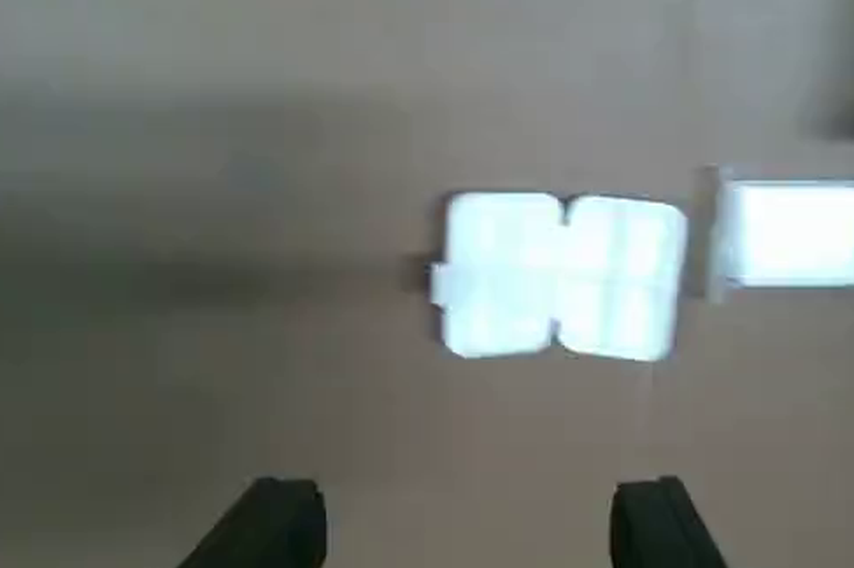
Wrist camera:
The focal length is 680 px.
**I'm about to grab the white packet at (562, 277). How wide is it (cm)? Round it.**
11

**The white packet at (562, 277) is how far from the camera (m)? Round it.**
0.46

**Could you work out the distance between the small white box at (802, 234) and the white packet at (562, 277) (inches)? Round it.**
6

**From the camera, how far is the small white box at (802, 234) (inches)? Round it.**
18

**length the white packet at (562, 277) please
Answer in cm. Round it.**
17

